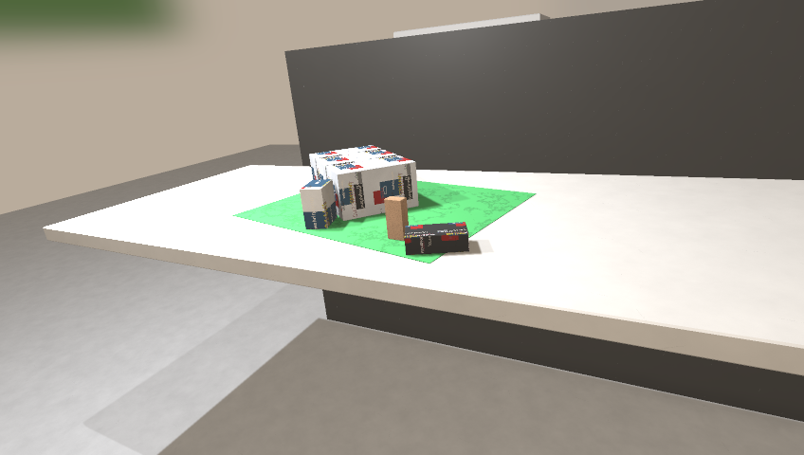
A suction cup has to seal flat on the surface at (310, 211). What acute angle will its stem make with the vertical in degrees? 90
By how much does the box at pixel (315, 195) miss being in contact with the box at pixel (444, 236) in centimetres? 15.6
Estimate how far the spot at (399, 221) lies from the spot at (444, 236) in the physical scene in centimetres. 8.2
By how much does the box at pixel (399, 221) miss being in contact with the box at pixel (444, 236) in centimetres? 0.7
